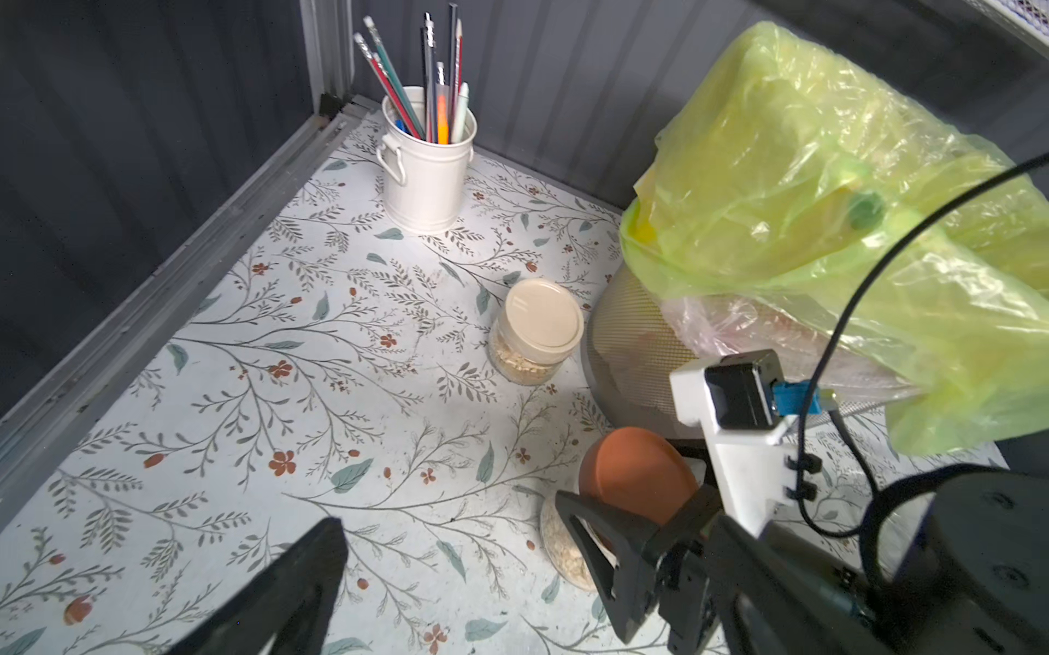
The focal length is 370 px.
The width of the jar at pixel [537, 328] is 2.9 in.
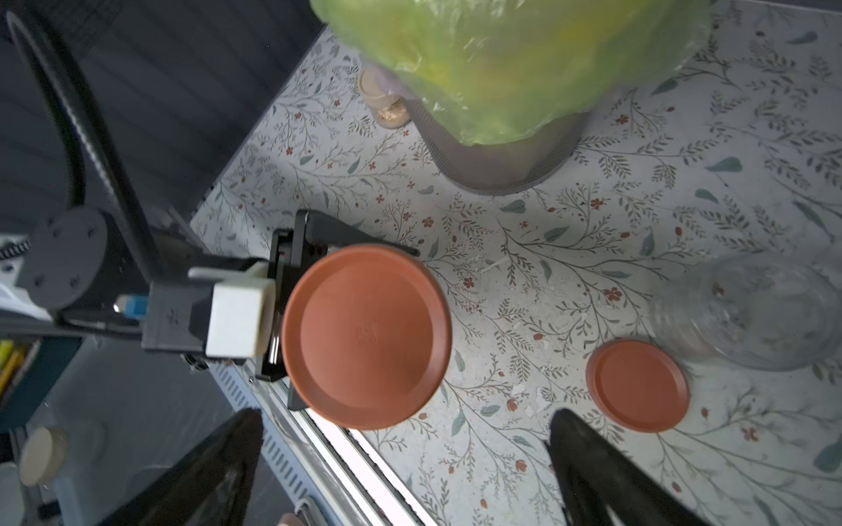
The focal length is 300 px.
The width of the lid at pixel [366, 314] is 3.0 in.
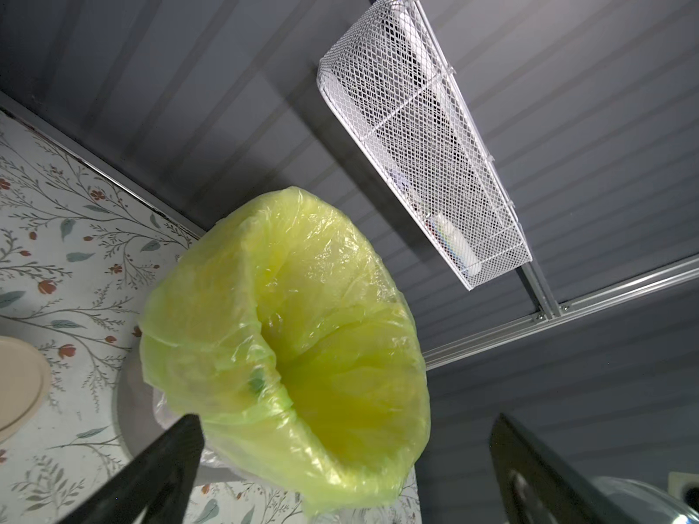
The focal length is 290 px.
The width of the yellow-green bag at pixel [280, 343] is 10.2 in.
